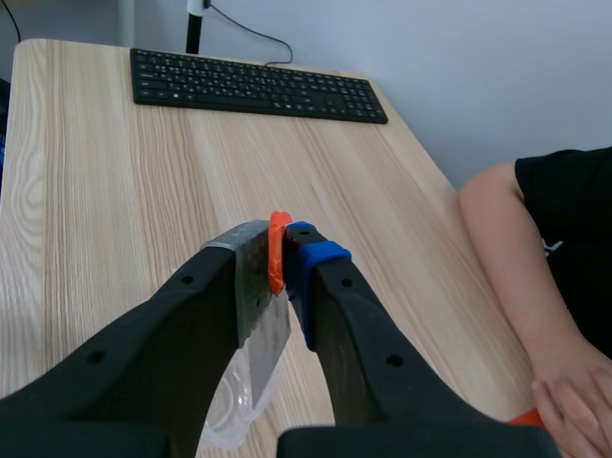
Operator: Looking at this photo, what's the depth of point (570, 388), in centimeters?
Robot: 37.0
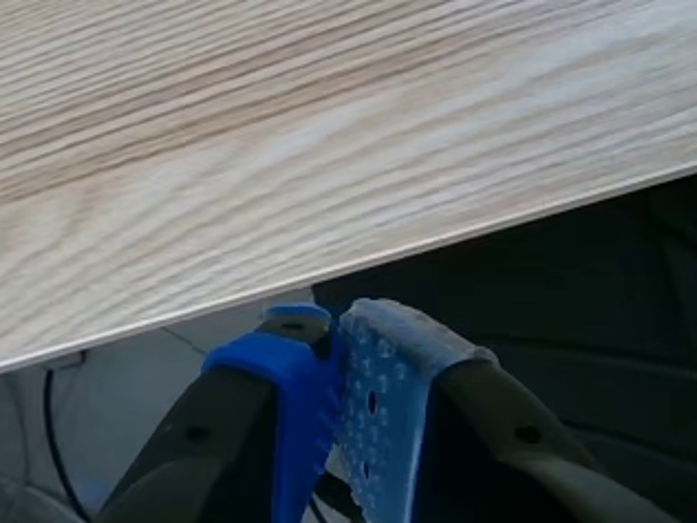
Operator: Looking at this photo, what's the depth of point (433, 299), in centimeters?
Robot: 41.1
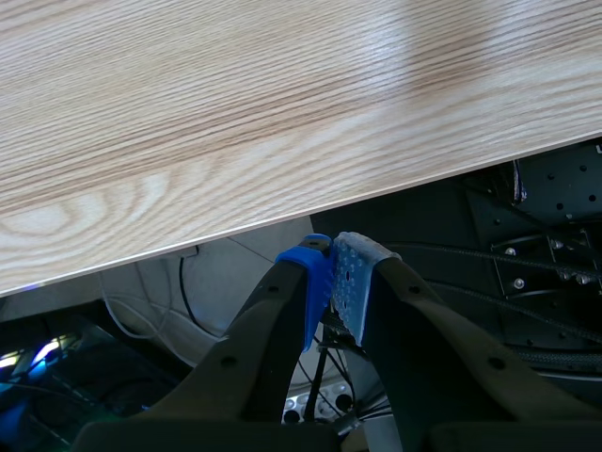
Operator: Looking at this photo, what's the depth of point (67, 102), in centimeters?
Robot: 17.5
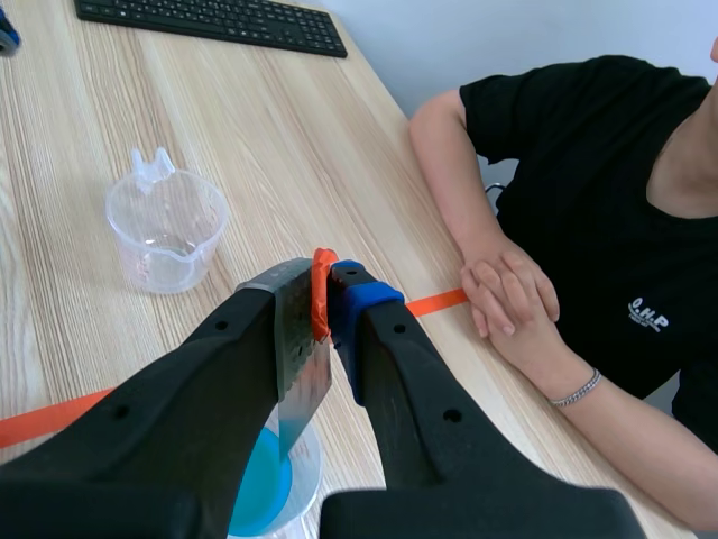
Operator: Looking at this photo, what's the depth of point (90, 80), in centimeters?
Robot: 52.0
